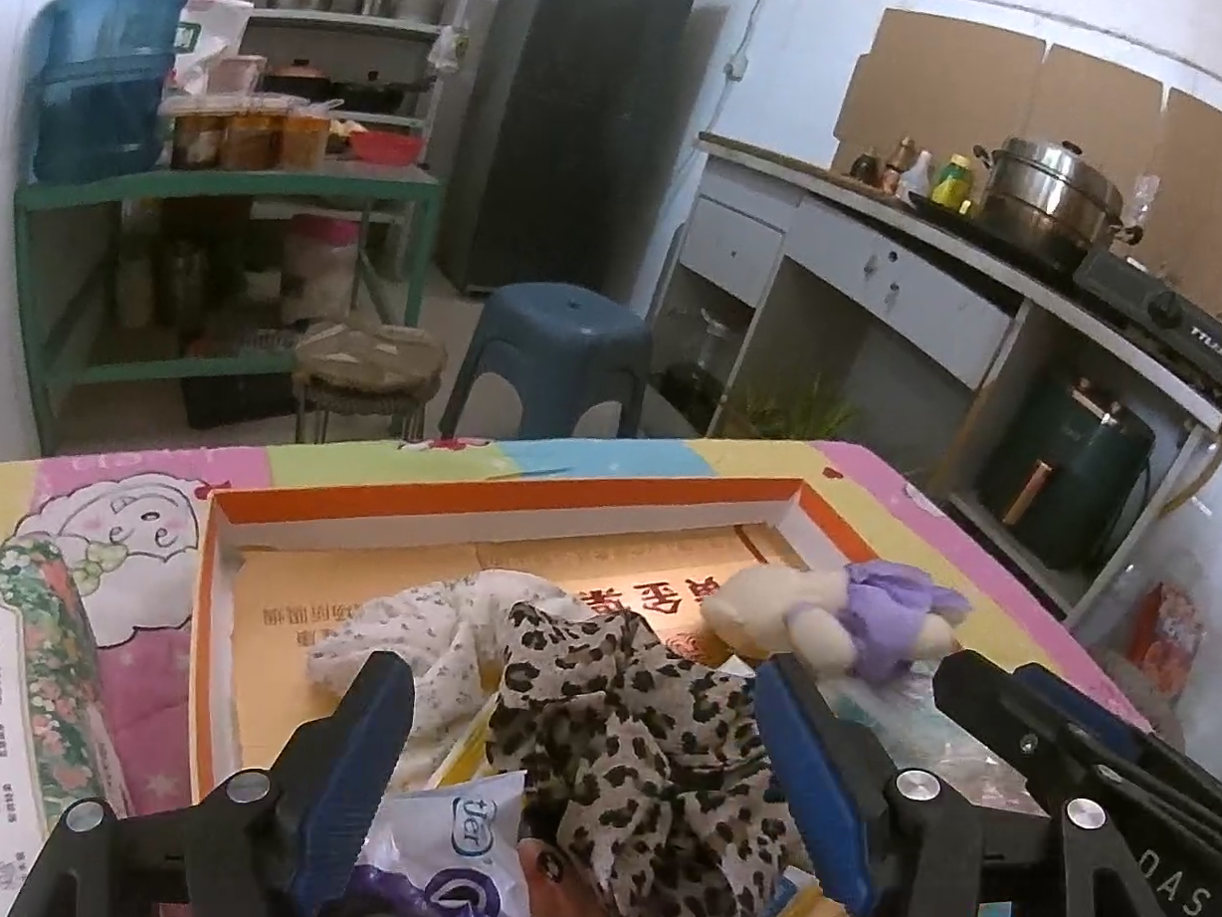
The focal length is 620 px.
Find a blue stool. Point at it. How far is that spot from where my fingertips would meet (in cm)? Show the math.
Where the fingertips would meet: pixel (587, 659), depth: about 13.1 cm
Blue stool: pixel (551, 356), depth: about 98.7 cm
Forward = object depth - fingertip depth = 98.7 - 13.1 = 85.6 cm
Right of the fingertips: about -6.0 cm
Down from the fingertips: about -26.7 cm
Straight-line distance = sqrt(forward^2 + right^2 + down^2) = sqrt(85.6^2 + (-6.0)^2 + (-26.7)^2) = 89.9 cm
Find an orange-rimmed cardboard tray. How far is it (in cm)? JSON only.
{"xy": [500, 497], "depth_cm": 25.8}
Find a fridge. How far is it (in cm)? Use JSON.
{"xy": [581, 98], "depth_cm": 179.9}
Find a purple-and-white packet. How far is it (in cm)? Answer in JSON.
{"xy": [460, 893], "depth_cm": 10.3}
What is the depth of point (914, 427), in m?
1.24
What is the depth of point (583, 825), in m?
0.12
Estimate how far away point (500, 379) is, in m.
1.10
